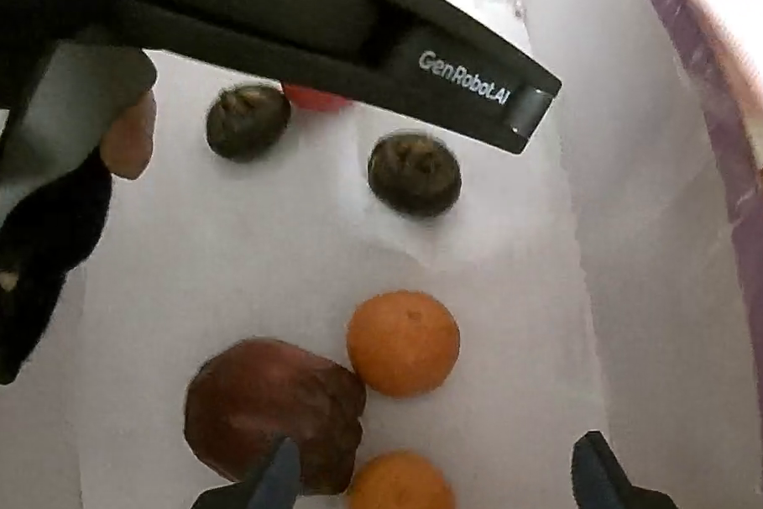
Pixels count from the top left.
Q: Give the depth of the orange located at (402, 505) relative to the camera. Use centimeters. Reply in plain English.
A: The depth of the orange located at (402, 505) is 19.2 cm.
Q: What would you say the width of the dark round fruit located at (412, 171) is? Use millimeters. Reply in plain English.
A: The true width of the dark round fruit located at (412, 171) is 43 mm.
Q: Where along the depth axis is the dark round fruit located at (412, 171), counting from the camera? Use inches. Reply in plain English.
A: The range from the camera to the dark round fruit located at (412, 171) is 8.9 in.
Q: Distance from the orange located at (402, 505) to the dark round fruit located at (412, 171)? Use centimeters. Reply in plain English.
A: The real-world distance between the dark round fruit located at (412, 171) and the orange located at (402, 505) is approximately 14.2 cm.
